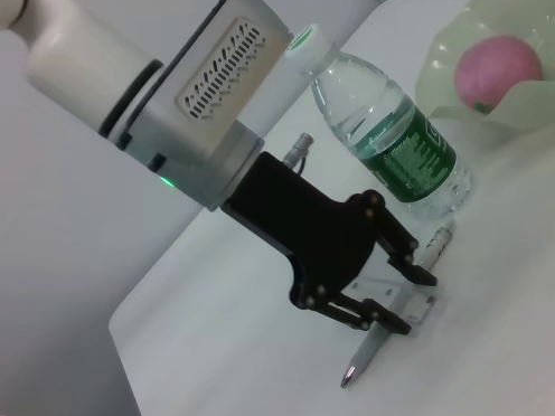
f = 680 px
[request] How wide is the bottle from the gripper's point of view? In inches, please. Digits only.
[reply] 2.3
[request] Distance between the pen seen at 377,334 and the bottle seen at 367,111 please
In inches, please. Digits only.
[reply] 6.4
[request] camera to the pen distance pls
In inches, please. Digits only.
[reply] 19.1
